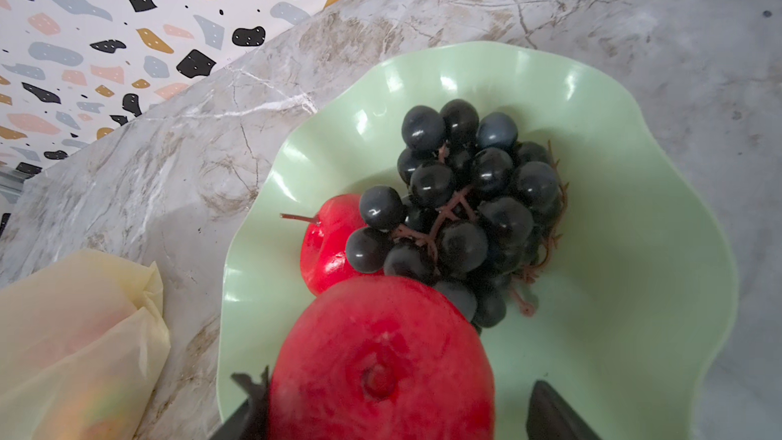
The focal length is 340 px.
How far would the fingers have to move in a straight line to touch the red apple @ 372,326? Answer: approx. 3.1 cm
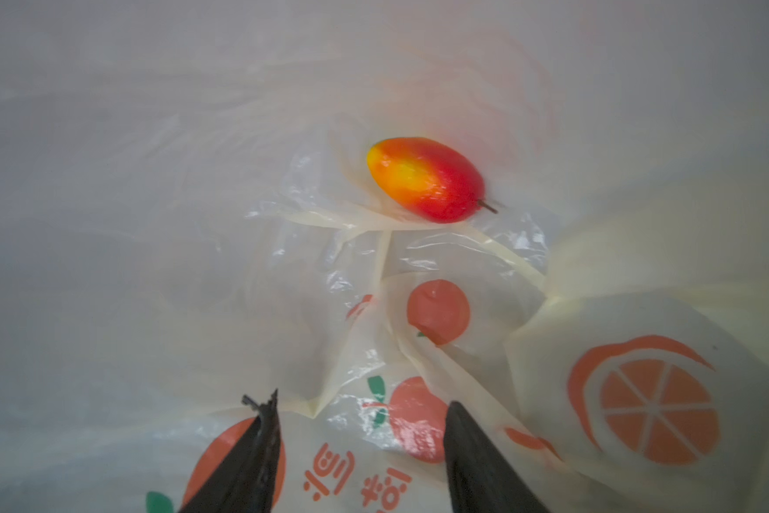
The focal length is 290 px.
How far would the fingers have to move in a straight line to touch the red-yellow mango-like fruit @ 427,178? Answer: approx. 16.1 cm
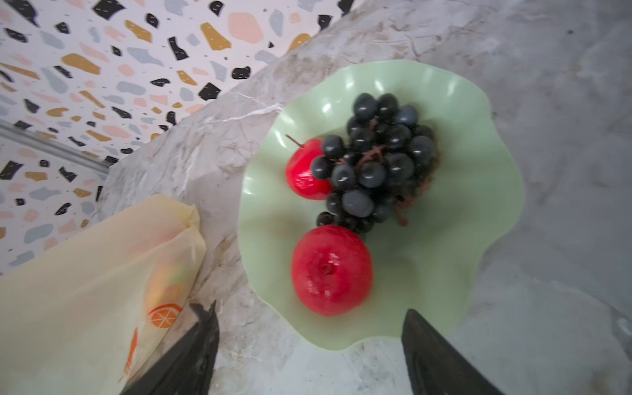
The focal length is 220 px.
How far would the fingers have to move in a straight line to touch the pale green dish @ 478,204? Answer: approx. 13.1 cm
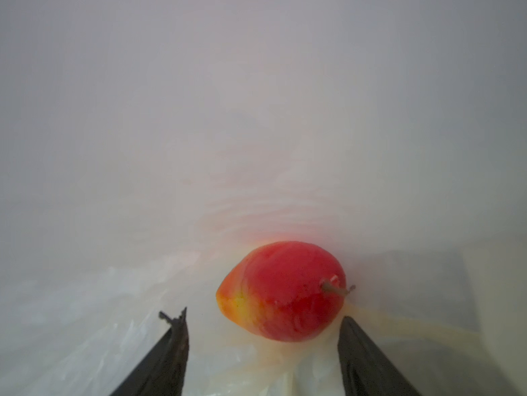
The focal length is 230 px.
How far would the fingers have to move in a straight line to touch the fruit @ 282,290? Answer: approx. 1.7 cm
